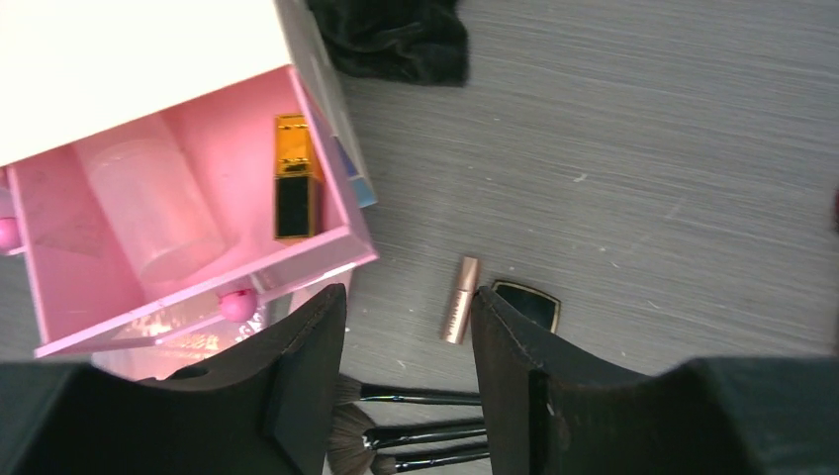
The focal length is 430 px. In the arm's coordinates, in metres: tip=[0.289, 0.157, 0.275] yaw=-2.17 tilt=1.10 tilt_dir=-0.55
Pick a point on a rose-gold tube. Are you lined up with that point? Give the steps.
Rose-gold tube: pixel (455, 322)
Where the gripper would land if lowered vertically: (437, 324)
Error right in the picture ~ 0.018 m
Error up in the picture ~ 0.002 m
Picture right, in the arm's axes = (cos(yaw), sin(yaw)) = (cos(-2.17), sin(-2.17)) = (-0.564, -0.826)
Picture up, in the arm's axes = (-sin(yaw), cos(yaw)) = (0.826, -0.564)
Move = error right * picture right + error up * picture up = 0.018 * (-0.564, -0.826) + 0.002 * (0.826, -0.564) = (-0.008, -0.016) m
Target = tip + move = (0.289, 0.157) + (-0.008, -0.016) = (0.281, 0.141) m
Length of the move = sqrt((-0.008)**2 + (-0.016)**2) = 0.018 m
Lined up (within 0.02 m)? 0.018 < 0.02, so yes
